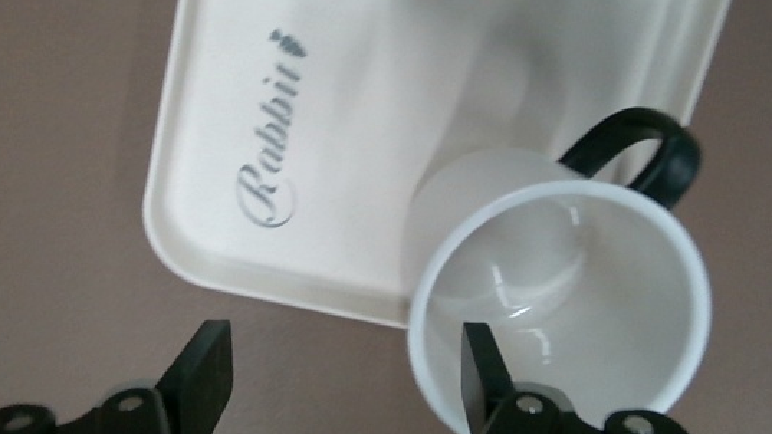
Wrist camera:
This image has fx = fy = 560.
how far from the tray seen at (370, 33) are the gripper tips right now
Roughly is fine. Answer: Around 14 centimeters, I'd say.
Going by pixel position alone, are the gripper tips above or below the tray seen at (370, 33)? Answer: In the picture, the gripper tips are below the tray seen at (370, 33).
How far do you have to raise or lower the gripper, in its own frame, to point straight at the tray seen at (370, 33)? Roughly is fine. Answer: It's 11 centimeters up.
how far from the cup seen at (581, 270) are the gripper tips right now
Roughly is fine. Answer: Around 14 centimeters, I'd say.
